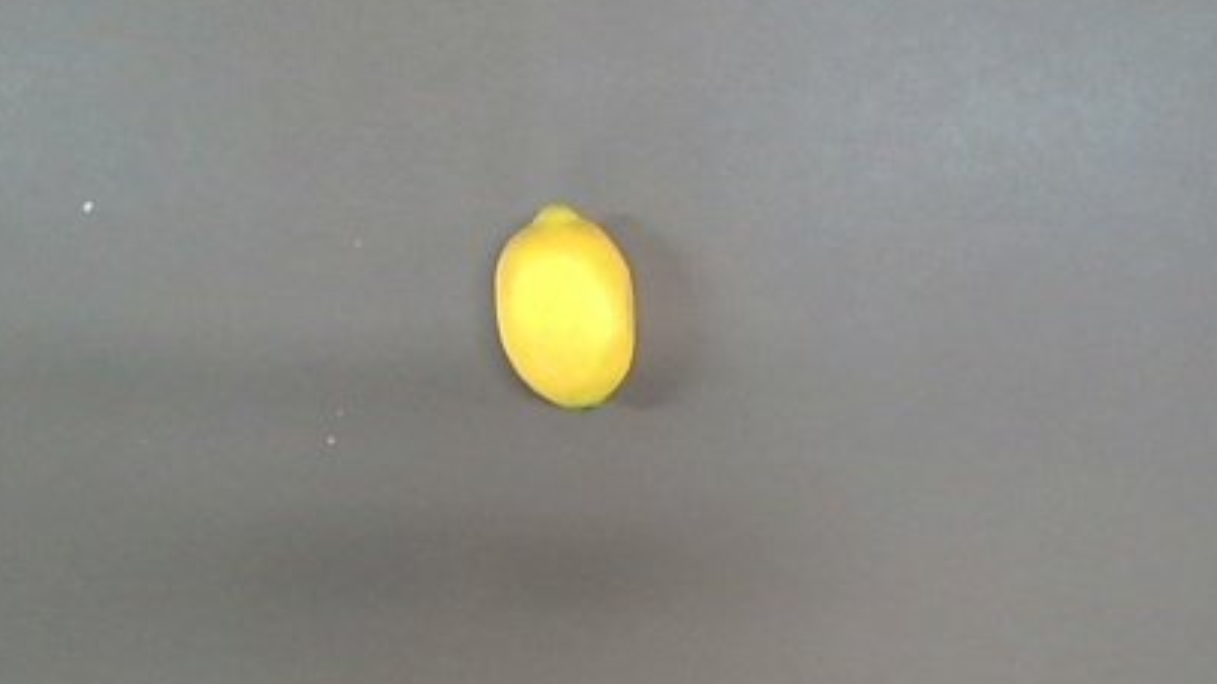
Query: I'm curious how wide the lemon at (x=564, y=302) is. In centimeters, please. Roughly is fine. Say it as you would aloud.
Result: Six centimetres
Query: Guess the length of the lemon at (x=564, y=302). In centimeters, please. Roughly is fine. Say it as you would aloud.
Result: Nine centimetres
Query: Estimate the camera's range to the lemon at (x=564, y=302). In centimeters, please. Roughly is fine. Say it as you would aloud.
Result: Fifty centimetres
